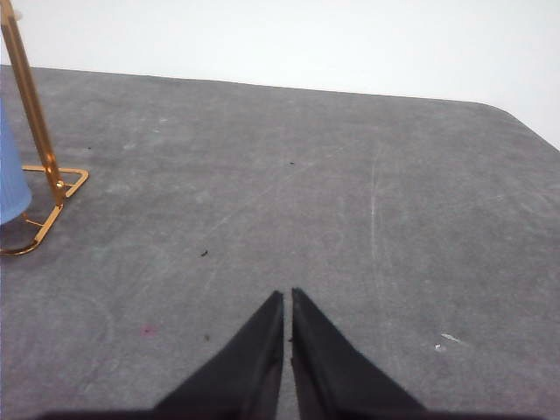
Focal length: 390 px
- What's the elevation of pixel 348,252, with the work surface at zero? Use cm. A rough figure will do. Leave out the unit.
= 0
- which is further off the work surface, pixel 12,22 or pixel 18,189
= pixel 12,22
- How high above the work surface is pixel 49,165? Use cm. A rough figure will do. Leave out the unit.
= 4
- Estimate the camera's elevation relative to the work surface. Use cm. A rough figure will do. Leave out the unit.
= 21
